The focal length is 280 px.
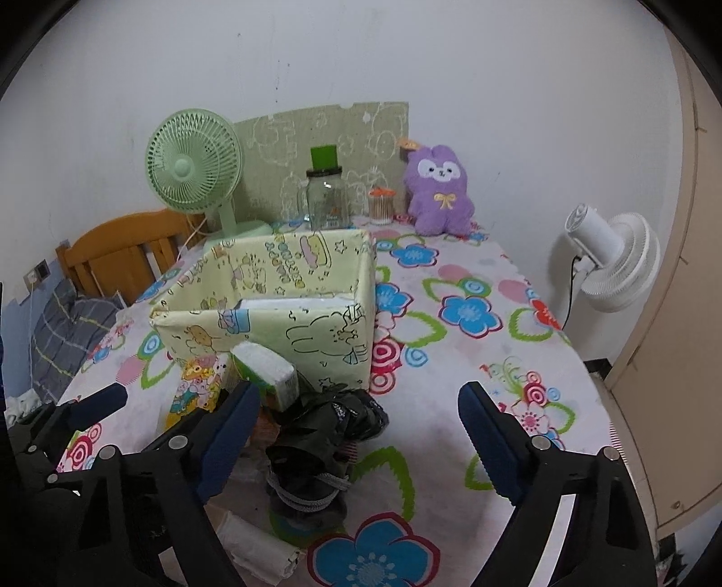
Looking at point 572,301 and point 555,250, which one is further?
point 555,250

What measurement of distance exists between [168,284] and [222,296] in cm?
25.7

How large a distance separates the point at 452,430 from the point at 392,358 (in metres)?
0.10

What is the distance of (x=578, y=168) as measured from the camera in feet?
1.69

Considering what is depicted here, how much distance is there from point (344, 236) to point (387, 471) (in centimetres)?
24.4

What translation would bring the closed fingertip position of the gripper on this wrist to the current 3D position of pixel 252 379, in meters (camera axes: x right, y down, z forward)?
(-0.074, 0.011, 0.047)

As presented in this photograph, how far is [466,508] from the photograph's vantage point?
0.15 metres

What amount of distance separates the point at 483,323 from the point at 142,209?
3.148 feet

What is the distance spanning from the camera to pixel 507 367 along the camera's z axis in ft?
0.83

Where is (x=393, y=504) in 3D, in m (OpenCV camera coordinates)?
(0.024, 0.139, 0.162)

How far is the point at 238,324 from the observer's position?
197 mm

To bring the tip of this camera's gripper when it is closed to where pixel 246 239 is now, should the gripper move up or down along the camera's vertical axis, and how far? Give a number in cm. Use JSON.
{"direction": "up", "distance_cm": 12.4}

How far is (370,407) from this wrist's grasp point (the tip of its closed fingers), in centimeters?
7.9

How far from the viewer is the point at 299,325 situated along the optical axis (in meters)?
0.20

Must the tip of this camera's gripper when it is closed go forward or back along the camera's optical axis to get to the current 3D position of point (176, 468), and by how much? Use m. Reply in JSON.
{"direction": "back", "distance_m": 0.074}

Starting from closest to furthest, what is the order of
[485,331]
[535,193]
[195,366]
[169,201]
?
[195,366], [485,331], [169,201], [535,193]

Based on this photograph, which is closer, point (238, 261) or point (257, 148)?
point (238, 261)

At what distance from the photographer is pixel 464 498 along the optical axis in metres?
0.16

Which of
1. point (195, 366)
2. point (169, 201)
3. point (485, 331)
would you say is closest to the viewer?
point (195, 366)

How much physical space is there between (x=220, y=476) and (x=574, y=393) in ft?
0.99

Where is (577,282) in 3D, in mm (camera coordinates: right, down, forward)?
(567, -69, 555)

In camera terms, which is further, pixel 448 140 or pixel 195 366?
pixel 448 140

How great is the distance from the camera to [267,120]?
52.9cm

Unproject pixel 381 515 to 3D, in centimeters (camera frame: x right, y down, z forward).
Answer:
(1.6, 14.4, 15.5)

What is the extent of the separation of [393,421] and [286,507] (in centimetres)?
11.4

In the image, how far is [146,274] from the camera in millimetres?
764

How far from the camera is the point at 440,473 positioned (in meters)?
0.18
